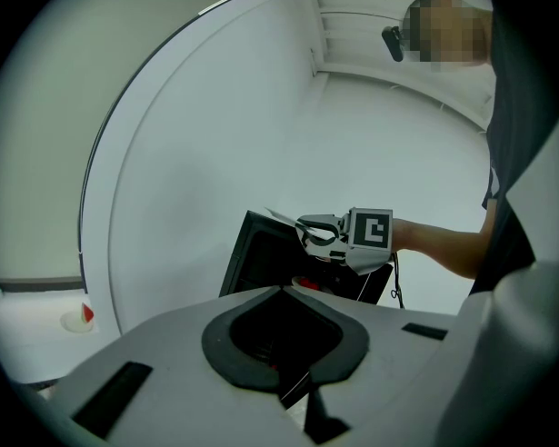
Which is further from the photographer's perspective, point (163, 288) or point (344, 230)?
point (163, 288)

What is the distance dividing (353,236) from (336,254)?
3.6cm

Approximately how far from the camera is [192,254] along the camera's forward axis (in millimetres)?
594

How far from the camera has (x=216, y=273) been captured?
2.482 feet

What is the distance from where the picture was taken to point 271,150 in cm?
91.4

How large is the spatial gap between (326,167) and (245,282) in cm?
99.0

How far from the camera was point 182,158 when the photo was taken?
0.432 m

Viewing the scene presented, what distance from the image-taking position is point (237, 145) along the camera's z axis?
64.7cm

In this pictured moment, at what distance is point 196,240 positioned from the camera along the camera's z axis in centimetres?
60.1

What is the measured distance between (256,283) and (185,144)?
55.6 centimetres

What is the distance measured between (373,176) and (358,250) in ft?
3.341

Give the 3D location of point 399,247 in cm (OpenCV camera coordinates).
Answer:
(18.6, 3.9, 17.1)

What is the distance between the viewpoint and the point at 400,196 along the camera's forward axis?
2.675 ft

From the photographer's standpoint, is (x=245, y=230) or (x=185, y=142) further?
(x=185, y=142)

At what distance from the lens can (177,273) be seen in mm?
541

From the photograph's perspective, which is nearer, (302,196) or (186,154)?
(186,154)

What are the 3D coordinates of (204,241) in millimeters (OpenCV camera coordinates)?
(-380, 91, 639)
